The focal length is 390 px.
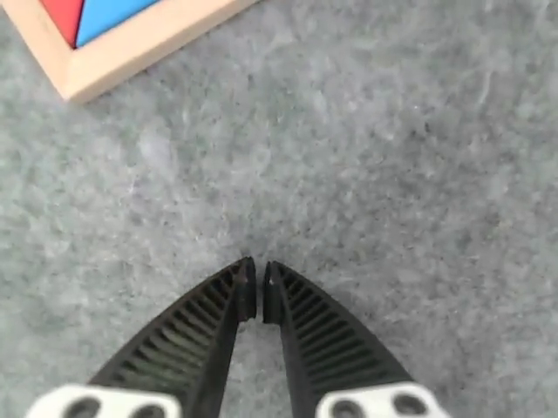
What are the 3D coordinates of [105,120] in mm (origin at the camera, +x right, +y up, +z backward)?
(-54, 27, -118)

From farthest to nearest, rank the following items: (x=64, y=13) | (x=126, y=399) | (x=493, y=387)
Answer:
(x=493, y=387) > (x=64, y=13) > (x=126, y=399)

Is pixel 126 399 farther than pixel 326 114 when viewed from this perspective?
No

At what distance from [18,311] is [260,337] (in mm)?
73

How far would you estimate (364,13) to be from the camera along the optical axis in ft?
0.398

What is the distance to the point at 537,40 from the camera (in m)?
0.125

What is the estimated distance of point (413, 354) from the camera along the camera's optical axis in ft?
0.414

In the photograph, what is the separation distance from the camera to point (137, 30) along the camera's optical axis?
11.0 cm

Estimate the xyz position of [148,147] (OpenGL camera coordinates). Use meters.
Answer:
(-0.042, 0.019, -0.119)

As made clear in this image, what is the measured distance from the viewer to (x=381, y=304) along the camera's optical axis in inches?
4.93

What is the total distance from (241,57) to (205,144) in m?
0.029

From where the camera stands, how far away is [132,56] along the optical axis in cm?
10.9

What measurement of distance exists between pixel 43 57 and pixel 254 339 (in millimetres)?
101

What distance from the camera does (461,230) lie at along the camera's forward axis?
0.126m

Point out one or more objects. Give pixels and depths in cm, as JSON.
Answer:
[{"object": "square wooden tray", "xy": [131, 43], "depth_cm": 11.0}]

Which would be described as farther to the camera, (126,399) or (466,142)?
(466,142)

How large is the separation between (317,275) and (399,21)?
0.083 m

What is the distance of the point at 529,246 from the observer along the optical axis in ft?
0.420
